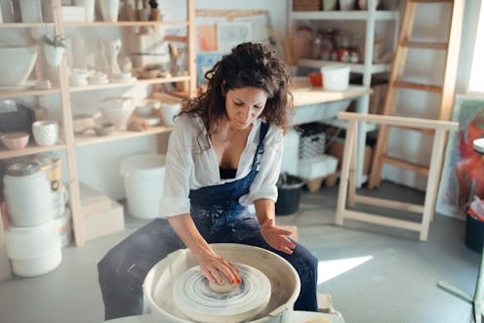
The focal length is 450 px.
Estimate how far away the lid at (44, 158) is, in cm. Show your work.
Opposite edges: (35, 160), (59, 157)
True size: about 12.5 cm
Size in pixels = sqrt((59 - 35)^2 + (160 - 157)^2) = 24 px
Distance = focal length * true size / size in pixels = 450 * 12.5 / 24 = 234.4 cm
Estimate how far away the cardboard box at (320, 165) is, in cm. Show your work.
Opposite edges: (297, 171), (338, 163)
True size: about 30.2 cm
Size in pixels = sqrt((338 - 297)^2 + (171 - 163)^2) = 42 px
Distance = focal length * true size / size in pixels = 450 * 30.2 / 42 = 323.6 cm
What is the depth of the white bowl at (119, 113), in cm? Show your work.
Opposite edges: (99, 106), (136, 106)
True size: about 21.2 cm
Size in pixels = 136 - 99 = 37 px
Distance = focal length * true size / size in pixels = 450 * 21.2 / 37 = 257.8 cm
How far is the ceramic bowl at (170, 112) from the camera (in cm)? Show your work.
Opposite edges: (170, 102), (170, 126)
True size: about 14.2 cm
Size in pixels = 126 - 102 = 24 px
Distance = focal length * true size / size in pixels = 450 * 14.2 / 24 = 266.2 cm
